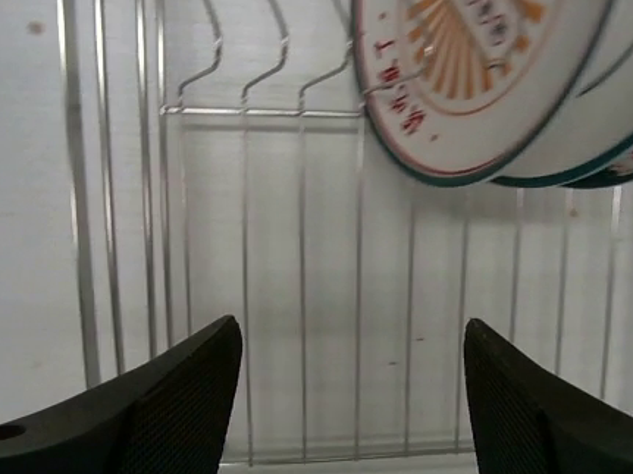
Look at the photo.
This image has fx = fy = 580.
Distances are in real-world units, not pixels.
line length the point at <461, 99> to the point at <162, 131>: 167 mm
range to the point at <557, 110>: 179 mm
the point at <407, 79>–the point at <262, 311> distance: 154 mm
the point at <407, 79> z distance from camera: 281 mm
range delta the point at <577, 232> minus the point at <461, 99>: 98 mm
range to the point at <262, 311>: 340 mm
the point at <162, 131> depth from viewpoint: 327 mm
real distance the point at <22, 101> to the point at <557, 110>: 274 mm
